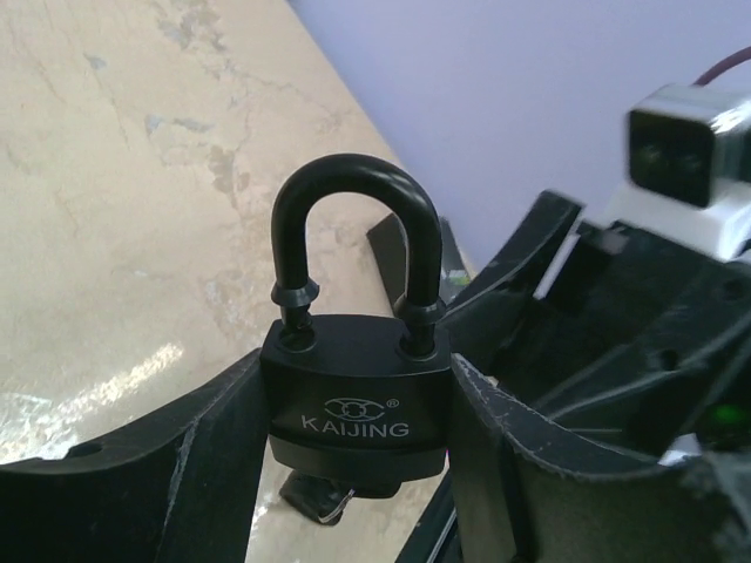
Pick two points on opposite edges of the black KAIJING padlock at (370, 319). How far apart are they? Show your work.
Physical size: about 4.9 cm
Opposite edges: (274, 324), (442, 316)
Apparent size = sqrt((442 - 274)^2 + (324 - 316)^2) = 168 px
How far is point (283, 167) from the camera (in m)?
0.516
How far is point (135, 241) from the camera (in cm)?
36.9
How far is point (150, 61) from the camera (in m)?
0.458
